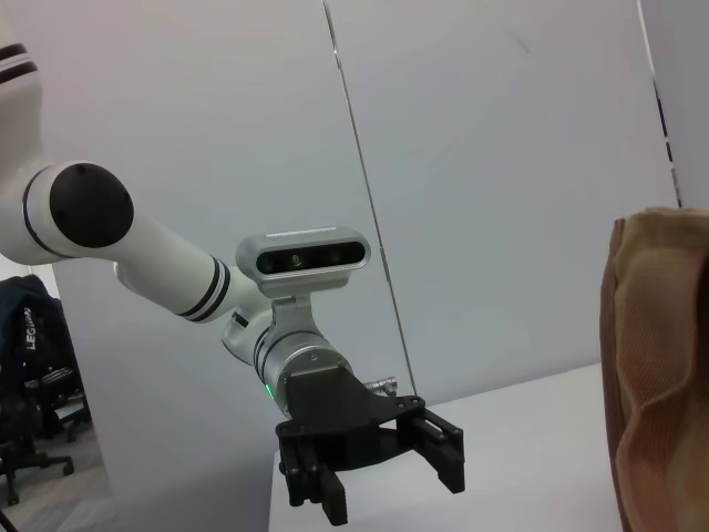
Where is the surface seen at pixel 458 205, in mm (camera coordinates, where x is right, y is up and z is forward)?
(129, 83, 902)

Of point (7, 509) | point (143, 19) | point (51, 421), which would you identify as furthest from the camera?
point (51, 421)

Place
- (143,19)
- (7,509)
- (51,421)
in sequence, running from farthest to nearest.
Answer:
(51,421), (7,509), (143,19)

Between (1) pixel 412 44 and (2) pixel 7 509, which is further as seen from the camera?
(2) pixel 7 509

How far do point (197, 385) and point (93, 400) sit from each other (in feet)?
0.439

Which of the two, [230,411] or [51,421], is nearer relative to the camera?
[230,411]

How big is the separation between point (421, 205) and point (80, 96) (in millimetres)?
451

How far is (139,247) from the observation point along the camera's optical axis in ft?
1.745

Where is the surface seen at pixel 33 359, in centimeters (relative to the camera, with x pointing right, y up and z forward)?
(-184.0, -51.7, 379.9)

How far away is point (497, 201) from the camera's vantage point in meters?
0.907

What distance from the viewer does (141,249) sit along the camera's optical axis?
21.05 inches

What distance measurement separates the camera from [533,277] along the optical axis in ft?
3.028

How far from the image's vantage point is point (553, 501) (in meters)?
0.594

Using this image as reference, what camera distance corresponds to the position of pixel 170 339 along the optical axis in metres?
0.884

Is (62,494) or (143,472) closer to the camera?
(143,472)

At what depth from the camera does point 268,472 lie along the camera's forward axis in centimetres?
91.7

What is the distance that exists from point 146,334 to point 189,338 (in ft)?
0.181

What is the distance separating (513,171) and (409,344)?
27.3cm

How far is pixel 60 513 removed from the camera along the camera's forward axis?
2651 millimetres

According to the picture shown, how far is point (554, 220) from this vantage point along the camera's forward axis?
91.8 cm

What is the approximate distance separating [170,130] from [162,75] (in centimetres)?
6.7

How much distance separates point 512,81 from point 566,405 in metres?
0.423

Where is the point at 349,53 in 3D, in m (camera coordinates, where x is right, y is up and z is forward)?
(-0.016, 0.275, 0.867)
